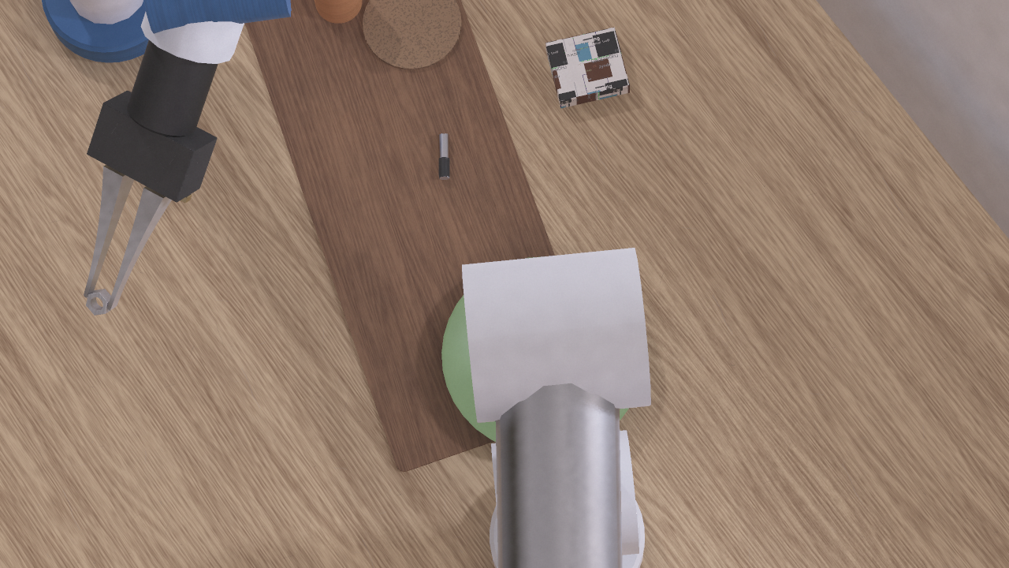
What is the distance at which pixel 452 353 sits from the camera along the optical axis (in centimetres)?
261.0

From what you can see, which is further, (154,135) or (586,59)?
(586,59)

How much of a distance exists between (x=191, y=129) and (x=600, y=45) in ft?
1.835

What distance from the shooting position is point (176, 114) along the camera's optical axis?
2248 mm

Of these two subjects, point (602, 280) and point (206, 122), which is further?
point (206, 122)

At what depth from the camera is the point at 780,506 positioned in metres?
2.579

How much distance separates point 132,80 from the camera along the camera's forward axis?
2.724 meters

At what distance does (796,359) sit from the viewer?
8.593 feet

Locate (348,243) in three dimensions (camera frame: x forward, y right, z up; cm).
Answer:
(266.5, -14.8, 3.9)

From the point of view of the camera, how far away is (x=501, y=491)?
6.106 ft

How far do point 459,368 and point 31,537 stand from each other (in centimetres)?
42.6

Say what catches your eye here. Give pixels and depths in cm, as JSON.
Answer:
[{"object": "battery", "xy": [444, 156], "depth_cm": 267.7}]

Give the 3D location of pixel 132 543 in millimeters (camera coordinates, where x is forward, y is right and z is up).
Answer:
(2588, -344, -240)

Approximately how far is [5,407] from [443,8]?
570mm

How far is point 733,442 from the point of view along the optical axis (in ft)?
8.522

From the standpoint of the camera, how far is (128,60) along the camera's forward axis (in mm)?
2731

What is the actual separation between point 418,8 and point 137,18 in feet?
0.892

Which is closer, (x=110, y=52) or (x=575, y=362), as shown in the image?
(x=575, y=362)
